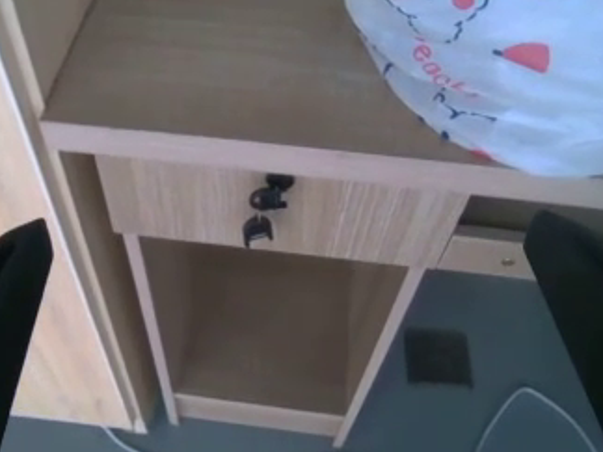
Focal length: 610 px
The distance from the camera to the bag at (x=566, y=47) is 37.0 cm.
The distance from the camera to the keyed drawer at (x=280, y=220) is 51.9 cm.
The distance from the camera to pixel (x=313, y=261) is 107.4 cm.
